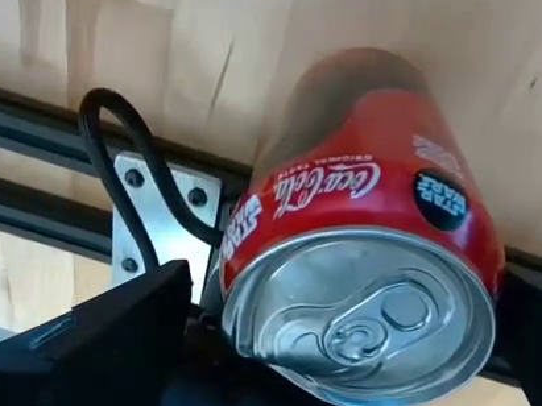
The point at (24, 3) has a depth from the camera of 18.9 centimetres.
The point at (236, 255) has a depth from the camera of 8.9 centimetres.
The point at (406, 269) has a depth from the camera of 7.9 centimetres.
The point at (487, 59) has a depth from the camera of 16.7 centimetres.
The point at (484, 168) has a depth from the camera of 19.1 centimetres.
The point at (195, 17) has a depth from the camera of 17.9 centimetres.
